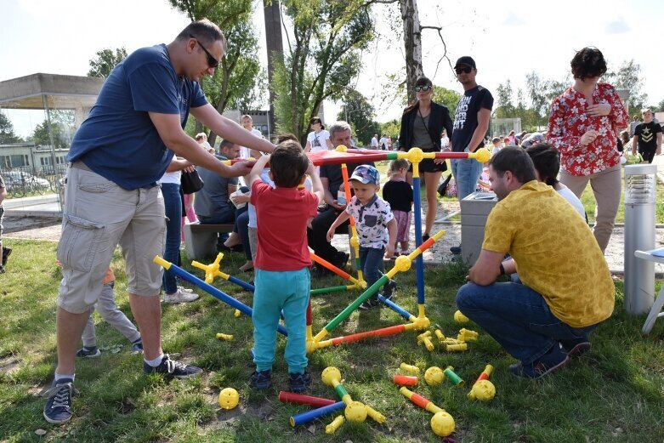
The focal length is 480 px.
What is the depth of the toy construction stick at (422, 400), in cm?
269.1
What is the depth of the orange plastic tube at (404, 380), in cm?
294.5
